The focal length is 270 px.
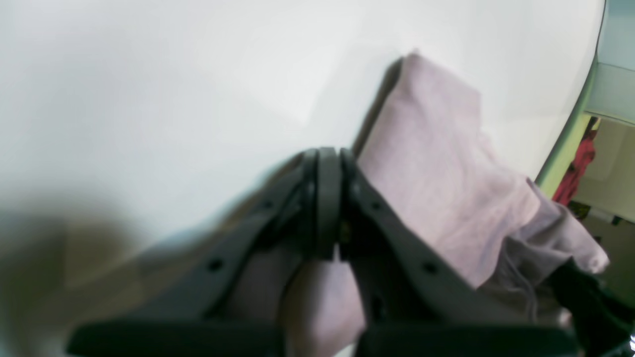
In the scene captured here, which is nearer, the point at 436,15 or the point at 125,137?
the point at 125,137

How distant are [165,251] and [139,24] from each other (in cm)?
7.1

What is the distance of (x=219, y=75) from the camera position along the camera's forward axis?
0.085 m

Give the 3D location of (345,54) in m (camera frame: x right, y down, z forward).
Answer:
(0.010, -0.053, 0.113)

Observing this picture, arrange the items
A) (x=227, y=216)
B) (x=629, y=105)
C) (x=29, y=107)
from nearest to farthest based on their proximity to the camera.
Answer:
(x=29, y=107)
(x=227, y=216)
(x=629, y=105)

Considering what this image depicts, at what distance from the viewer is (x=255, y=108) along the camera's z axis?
97 millimetres

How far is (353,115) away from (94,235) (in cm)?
10.6

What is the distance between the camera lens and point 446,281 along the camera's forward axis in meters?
0.060

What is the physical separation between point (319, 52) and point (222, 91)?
42 mm

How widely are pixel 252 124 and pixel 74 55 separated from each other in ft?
0.163

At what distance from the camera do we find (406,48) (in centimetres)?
13.7

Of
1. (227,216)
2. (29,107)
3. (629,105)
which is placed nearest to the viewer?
(29,107)

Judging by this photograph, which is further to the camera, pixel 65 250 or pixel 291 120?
pixel 291 120

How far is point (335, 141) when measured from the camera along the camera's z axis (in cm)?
12.5

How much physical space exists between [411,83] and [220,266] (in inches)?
4.15

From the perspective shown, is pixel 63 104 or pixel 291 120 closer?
pixel 63 104

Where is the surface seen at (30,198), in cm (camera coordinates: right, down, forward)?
(-7.4, 0.4, 6.7)

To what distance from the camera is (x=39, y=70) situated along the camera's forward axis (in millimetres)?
60

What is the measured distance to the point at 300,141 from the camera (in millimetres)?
114

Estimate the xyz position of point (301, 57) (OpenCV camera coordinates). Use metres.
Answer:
(-0.008, -0.047, 0.101)

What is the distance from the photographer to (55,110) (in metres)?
0.065

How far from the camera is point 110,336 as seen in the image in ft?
0.131
